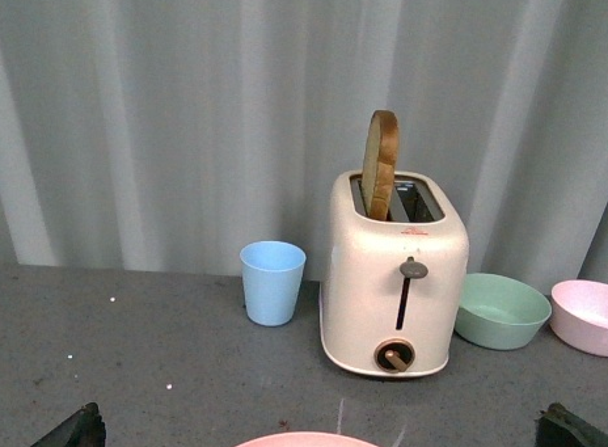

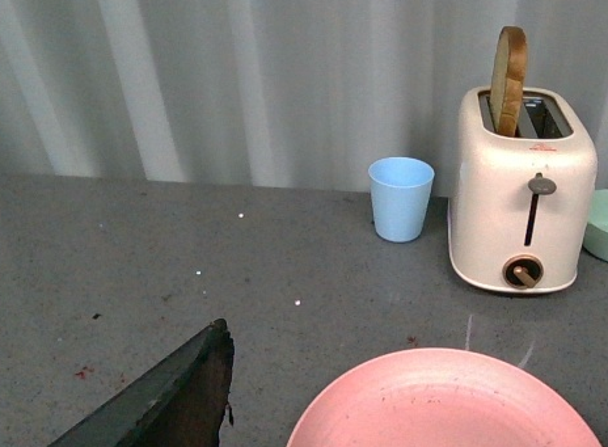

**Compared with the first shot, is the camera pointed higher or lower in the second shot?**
lower

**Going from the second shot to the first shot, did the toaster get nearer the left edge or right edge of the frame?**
left edge

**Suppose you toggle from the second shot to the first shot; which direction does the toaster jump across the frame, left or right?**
left

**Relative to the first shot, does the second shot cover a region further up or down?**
down

